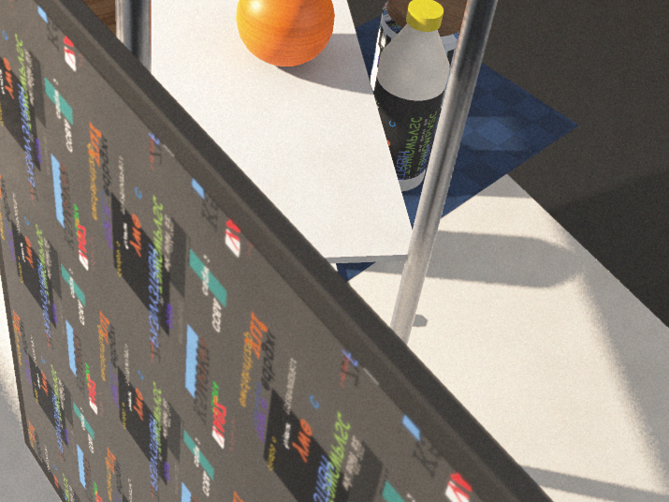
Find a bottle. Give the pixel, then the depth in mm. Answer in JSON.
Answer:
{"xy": [413, 90], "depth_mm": 953}

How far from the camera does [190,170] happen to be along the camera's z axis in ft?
1.006

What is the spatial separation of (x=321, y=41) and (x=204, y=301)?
478 millimetres

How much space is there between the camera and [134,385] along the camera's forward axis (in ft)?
1.384

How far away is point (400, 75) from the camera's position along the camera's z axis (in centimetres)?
94.7

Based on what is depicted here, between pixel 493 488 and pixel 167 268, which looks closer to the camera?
pixel 493 488

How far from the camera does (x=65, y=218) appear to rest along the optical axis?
0.413m

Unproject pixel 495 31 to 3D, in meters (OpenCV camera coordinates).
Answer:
(0.411, -0.560, 2.817)

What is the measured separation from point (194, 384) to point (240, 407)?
0.032 metres

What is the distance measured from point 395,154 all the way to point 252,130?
0.275 metres

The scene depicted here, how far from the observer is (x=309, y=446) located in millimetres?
310

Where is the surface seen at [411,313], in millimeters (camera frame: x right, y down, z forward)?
(50, 41, 722)

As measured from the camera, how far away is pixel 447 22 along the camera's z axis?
104.9 cm

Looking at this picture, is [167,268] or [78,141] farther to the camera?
[78,141]

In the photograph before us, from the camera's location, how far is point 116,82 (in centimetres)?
32.6

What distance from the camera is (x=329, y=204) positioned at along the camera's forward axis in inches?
28.07

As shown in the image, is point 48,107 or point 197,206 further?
point 48,107

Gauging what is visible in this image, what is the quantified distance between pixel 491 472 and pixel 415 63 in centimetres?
73.2
